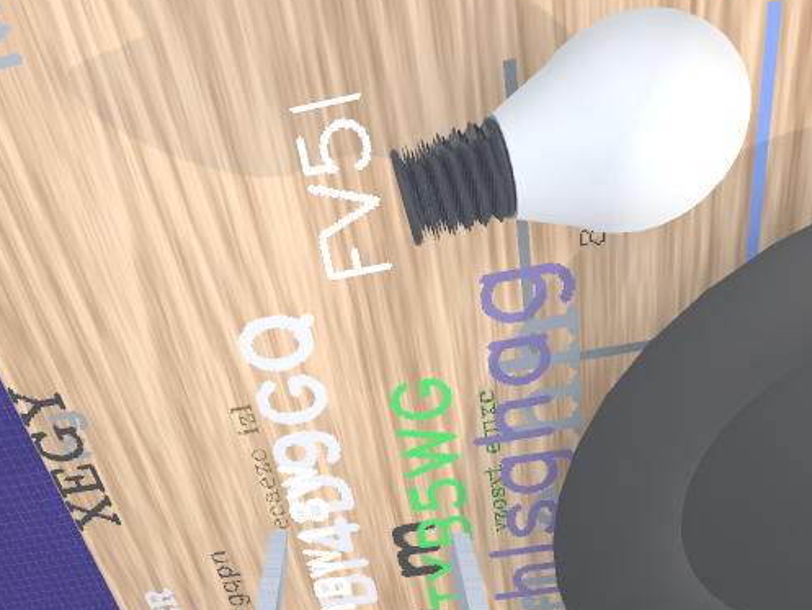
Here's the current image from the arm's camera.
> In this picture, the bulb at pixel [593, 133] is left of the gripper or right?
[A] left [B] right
B
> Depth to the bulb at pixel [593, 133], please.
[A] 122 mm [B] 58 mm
A
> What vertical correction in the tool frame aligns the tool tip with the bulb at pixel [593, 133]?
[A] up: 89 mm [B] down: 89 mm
A
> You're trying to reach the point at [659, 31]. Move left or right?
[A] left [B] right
B
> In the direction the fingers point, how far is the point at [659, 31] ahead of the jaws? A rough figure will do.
29 mm
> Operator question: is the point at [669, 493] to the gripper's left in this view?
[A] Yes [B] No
B
